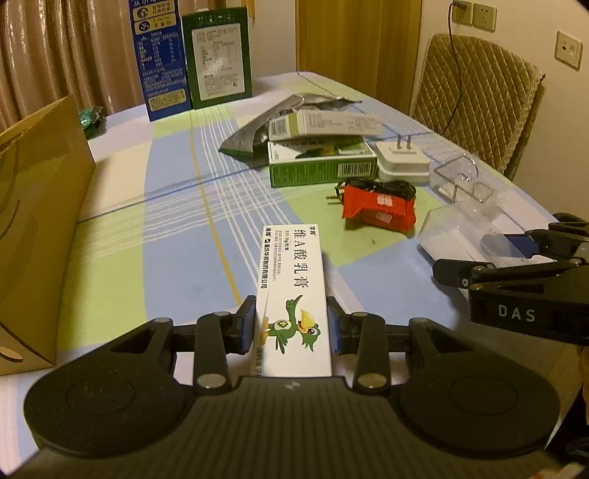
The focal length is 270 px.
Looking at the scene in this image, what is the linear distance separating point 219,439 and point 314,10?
83.9 cm

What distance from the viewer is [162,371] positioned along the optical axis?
5.9cm

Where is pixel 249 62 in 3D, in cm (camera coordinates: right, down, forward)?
(-8.5, -33.9, 45.9)

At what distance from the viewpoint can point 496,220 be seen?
0.237 meters

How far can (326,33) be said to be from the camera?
0.624m

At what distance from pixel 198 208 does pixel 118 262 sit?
9.6 centimetres

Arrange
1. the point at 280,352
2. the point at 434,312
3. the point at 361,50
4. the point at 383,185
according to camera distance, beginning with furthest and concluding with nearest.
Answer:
the point at 361,50 > the point at 383,185 > the point at 434,312 > the point at 280,352

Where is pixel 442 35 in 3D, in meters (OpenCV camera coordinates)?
(0.485, -0.642, 0.608)

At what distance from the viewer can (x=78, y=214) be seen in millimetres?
260

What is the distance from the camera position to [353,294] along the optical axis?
0.186 meters

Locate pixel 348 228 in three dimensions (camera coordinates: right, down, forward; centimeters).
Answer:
(4.9, -0.5, 23.5)

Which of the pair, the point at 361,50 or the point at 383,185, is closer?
the point at 383,185

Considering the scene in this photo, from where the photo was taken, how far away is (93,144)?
1.360 ft

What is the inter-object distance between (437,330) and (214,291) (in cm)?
15.3

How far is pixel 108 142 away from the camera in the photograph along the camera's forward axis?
412 millimetres

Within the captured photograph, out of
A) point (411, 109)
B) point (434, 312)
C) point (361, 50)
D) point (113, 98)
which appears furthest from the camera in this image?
point (113, 98)

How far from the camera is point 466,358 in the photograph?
0.060 metres

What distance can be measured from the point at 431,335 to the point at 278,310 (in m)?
0.079

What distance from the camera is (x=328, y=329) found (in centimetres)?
12.9

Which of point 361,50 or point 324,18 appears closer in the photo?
point 324,18

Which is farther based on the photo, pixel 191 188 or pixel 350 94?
pixel 350 94

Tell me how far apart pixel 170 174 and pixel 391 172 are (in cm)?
25.9

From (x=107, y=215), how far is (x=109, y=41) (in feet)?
4.312
